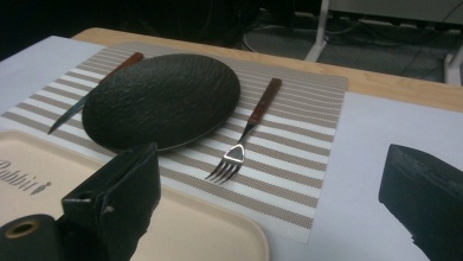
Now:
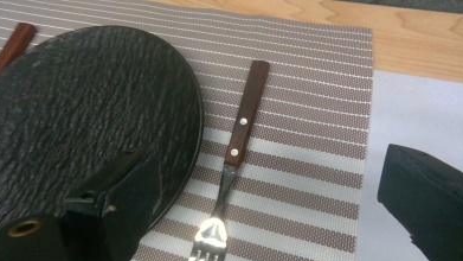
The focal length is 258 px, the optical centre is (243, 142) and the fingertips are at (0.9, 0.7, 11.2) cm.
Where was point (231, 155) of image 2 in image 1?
[254, 117]
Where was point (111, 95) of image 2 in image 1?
[186, 84]
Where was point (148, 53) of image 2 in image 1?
[211, 68]
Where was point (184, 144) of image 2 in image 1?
[227, 105]
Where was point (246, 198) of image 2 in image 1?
[259, 140]
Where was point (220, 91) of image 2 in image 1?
[249, 92]
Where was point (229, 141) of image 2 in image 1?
[251, 113]
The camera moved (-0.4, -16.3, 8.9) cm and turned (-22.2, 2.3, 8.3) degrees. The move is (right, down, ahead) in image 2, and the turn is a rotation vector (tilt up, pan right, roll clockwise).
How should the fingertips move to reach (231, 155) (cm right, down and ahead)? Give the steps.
In image 1: (254, 117)
Lens distortion: small
Corrected for the turn = (254, 117) rotated by (22.2, -2.3, -8.3) degrees = (232, 6)
Disparity in y = 6 - 155 = -149 px
Pixels from centre = 6 - 142 = -136 px
Depth = (focal length * move down - pixels from centre * move ahead) / disparity = (258 * (-16.3) - (-136) * 8.9) / (-149) = (-4205.4 - (-1210.4)) / (-149) = -2995 / (-149) = 20.1 cm
Right of the camera = (x - centre x) * depth / focal length = (231 - 243) * 20.1 / 258 = -0.9 cm
Down from the camera = (y - centre y) * depth / focal length = (155 - 142) * 20.1 / 258 = 1.0 cm
Offset = (right, down, depth) - fingertips = (-0.9, 1.0, 20.1) - (0.9, 0.7, 11.2) = (-1.8, 0.3, 8.9) cm
Is that point where the fingertips would close? no
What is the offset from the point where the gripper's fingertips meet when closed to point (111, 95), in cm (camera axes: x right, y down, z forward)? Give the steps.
In image 1: (186, 84)
Lens distortion: small
Corrected for the turn = (186, 84) rotated by (22.2, -2.3, -8.3) degrees = (146, -26)
Disparity in y = -26 - 95 = -121 px
Pixels from centre = -26 - 142 = -168 px
Depth = (focal length * move down - pixels from centre * move ahead) / disparity = (258 * (-16.3) - (-168) * 8.9) / (-121) = (-4205.4 - (-1495.2)) / (-121) = -2710.2 / (-121) = 22.4 cm
Right of the camera = (x - centre x) * depth / focal length = (111 - 243) * 22.4 / 258 = -11.5 cm
Down from the camera = (y - centre y) * depth / focal length = (95 - 142) * 22.4 / 258 = -4.1 cm
Offset = (right, down, depth) - fingertips = (-11.5, -4.1, 22.4) - (0.9, 0.7, 11.2) = (-12.4, -4.8, 11.2) cm
Is that point where the fingertips would close? no
